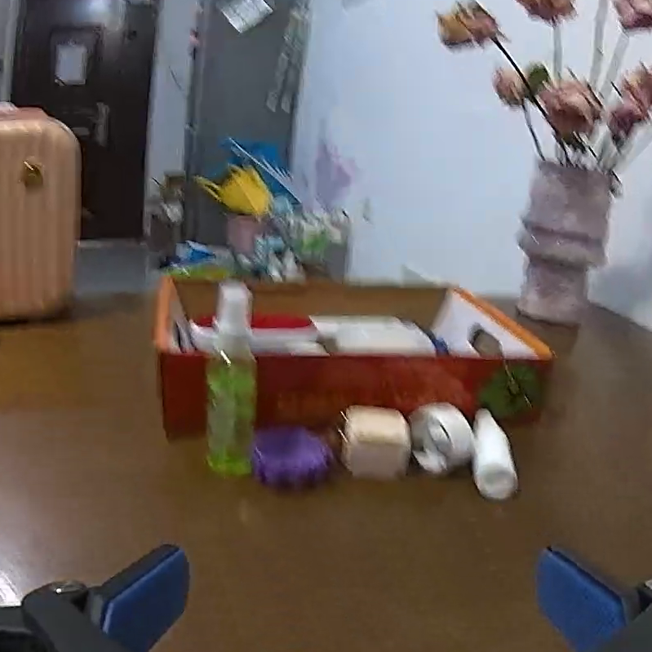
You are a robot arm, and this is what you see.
> Someone sees this photo reflected in a mirror. Which half, right or left, should they look at to find the white tape roll?
Left
> If image x increased to the left instead, would the x of the green spray bottle at (232, 396) minus the x of the white tape roll be negative or positive?
Positive
> To start with the leftmost of the two items in the image, which should the arm pick up, the beige block at (377, 441) or the green spray bottle at (232, 396)?
The green spray bottle
